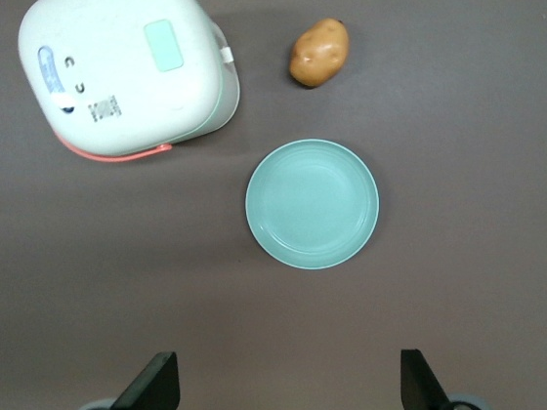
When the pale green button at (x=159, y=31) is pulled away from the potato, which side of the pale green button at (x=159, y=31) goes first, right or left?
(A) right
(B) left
B

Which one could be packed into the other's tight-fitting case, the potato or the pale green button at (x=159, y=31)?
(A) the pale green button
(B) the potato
A

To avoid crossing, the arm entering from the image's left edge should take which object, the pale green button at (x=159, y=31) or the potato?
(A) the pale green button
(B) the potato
A

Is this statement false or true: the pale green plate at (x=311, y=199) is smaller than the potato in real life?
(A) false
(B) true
A

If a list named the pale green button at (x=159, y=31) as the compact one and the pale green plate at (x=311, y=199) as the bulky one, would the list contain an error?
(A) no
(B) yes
A

